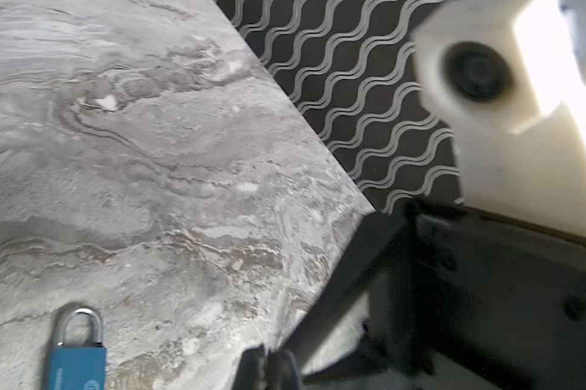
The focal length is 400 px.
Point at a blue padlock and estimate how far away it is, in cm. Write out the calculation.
Position in the image: (75, 367)
Endpoints: (48, 356), (105, 363)
Size in the image = sqrt((105 - 48)^2 + (363 - 356)^2) = 57 px
Real size: about 3.6 cm
Depth = focal length * real size / size in the image = 400 * 3.6 / 57 = 25.3 cm
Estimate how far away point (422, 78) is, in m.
0.129
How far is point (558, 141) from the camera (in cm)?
11.4
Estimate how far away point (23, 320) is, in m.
0.274
